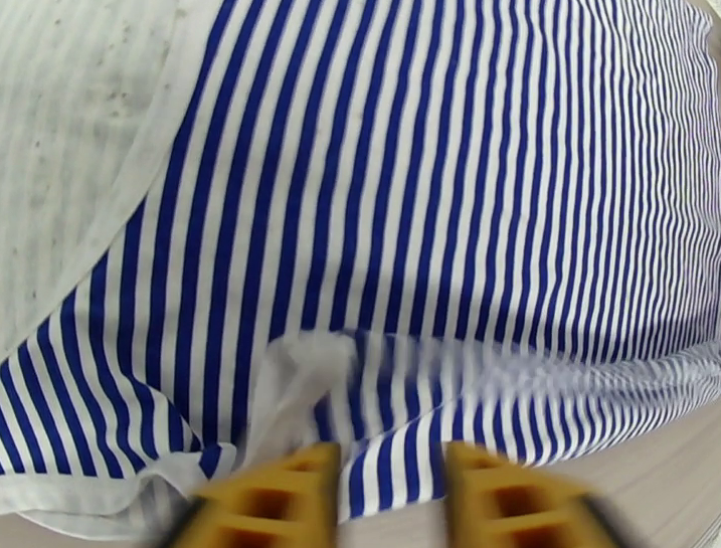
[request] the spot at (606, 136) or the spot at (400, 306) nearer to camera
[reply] The nearer to the camera, of the spot at (606, 136) and the spot at (400, 306), is the spot at (400, 306).
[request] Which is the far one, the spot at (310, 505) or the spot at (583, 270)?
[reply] Given the spot at (310, 505) and the spot at (583, 270), the farther one from the lens is the spot at (583, 270).
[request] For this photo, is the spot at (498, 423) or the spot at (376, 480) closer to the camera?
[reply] In the comparison between the spot at (498, 423) and the spot at (376, 480), the closer to the camera is the spot at (376, 480).
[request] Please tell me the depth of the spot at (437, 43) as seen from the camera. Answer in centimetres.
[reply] The spot at (437, 43) appears at a camera distance of 14.3 centimetres.
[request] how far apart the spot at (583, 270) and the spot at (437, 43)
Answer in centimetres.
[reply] As the crow flies, the spot at (583, 270) to the spot at (437, 43) is 12.2 centimetres.
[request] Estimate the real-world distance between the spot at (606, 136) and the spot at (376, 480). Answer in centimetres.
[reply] Going straight from the spot at (606, 136) to the spot at (376, 480) covers 19.6 centimetres.
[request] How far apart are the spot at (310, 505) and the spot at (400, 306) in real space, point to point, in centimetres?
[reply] Measured in 3D, the distance from the spot at (310, 505) to the spot at (400, 306) is 8.8 centimetres.
